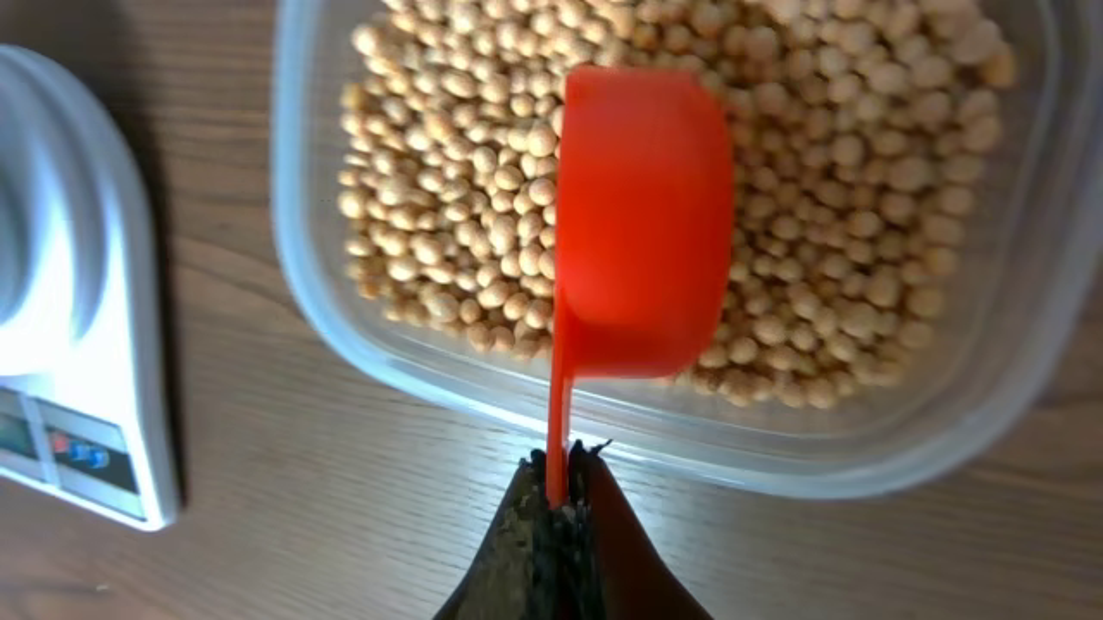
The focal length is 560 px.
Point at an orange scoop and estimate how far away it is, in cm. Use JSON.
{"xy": [645, 209], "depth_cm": 9.2}
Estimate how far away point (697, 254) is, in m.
0.094
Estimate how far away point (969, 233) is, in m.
0.106
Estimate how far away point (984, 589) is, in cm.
16.6
